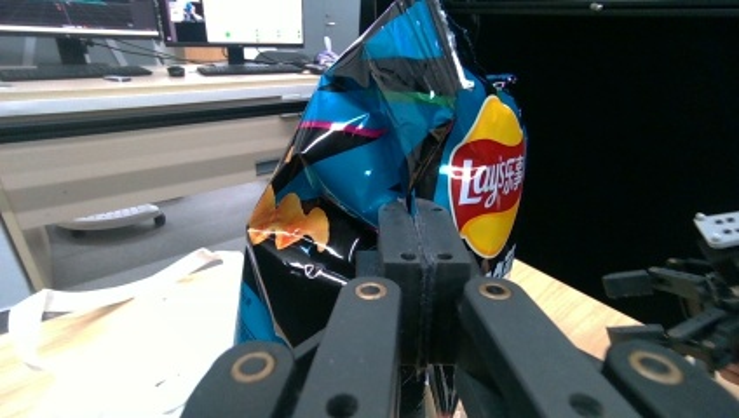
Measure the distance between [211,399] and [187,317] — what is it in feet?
1.319

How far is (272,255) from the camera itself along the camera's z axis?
12.1 cm

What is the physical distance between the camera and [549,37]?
3.304ft

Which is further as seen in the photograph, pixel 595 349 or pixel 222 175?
pixel 222 175

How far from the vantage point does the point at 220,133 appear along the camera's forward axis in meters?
1.448

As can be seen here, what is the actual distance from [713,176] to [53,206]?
1806 millimetres

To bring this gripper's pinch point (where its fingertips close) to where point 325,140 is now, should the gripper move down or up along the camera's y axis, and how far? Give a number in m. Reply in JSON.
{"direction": "up", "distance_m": 0.030}

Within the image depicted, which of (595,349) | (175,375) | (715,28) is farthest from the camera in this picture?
(715,28)

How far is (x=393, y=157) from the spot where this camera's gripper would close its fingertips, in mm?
28

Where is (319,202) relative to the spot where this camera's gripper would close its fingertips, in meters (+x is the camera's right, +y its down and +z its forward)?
(-0.028, -0.009, 0.022)

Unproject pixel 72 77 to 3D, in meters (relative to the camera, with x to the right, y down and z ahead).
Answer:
(-1.098, -0.486, 1.389)

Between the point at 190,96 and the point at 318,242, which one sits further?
the point at 190,96

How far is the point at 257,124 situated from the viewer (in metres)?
1.527

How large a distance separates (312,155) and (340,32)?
2.399 m

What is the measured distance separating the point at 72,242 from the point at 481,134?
211.1cm

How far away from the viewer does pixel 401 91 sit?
12.0 centimetres

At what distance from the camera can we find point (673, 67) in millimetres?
815

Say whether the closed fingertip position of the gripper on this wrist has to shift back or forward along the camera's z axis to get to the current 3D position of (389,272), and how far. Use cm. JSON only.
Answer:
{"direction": "back", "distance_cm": 3.2}

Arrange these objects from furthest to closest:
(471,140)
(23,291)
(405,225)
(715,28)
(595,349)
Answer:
(23,291), (715,28), (595,349), (471,140), (405,225)

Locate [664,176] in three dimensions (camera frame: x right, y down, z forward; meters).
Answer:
(0.700, -0.074, 0.882)

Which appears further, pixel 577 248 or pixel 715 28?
pixel 577 248

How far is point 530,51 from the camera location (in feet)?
3.470

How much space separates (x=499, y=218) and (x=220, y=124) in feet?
4.816

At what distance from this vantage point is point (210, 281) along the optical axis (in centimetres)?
42.7

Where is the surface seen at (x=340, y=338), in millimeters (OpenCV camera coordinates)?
(-4, 21, 60)

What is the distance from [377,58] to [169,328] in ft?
1.261

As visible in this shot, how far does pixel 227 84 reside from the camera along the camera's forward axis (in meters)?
1.454
